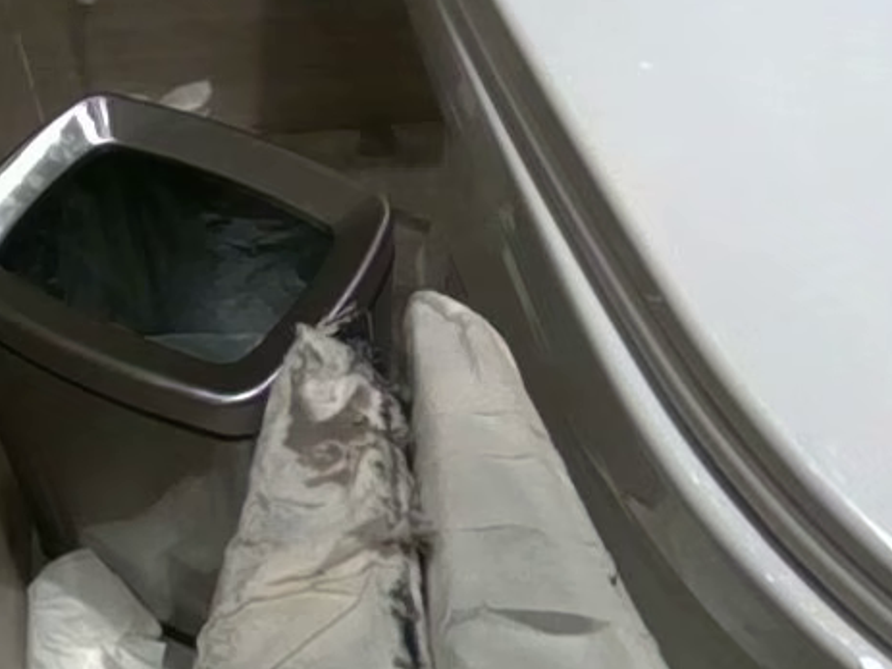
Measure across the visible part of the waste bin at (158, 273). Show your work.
Actual span ≈ 27.7 cm
Opposite edges: (31, 501), (238, 131)
Apparent span = √((238 - 31)² + (501 - 131)²) = 424 px
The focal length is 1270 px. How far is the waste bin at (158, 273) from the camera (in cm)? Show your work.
Distance = focal length × actual span / apparent span = 1270 × 27.7 / 424 = 83.0 cm
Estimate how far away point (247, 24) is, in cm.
110.7
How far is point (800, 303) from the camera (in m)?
0.440
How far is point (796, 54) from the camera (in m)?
0.505
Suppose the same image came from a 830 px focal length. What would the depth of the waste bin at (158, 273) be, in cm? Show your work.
Distance = focal length × actual span / apparent span = 830 × 27.7 / 424 = 54.2 cm
